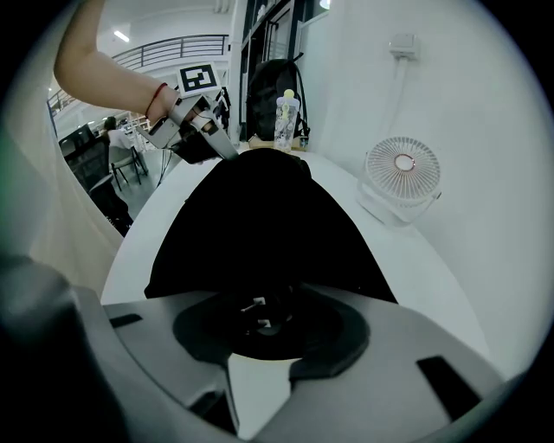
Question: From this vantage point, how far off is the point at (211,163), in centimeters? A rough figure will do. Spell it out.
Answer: Thirty-seven centimetres

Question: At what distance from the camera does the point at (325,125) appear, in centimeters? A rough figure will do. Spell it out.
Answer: Fifty-two centimetres

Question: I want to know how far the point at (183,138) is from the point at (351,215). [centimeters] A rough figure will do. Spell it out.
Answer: Thirty-four centimetres

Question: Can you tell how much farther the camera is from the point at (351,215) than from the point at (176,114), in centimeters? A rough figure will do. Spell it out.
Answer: Eleven centimetres

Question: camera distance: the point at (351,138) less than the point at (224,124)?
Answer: Yes

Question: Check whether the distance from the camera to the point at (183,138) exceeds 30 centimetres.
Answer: No

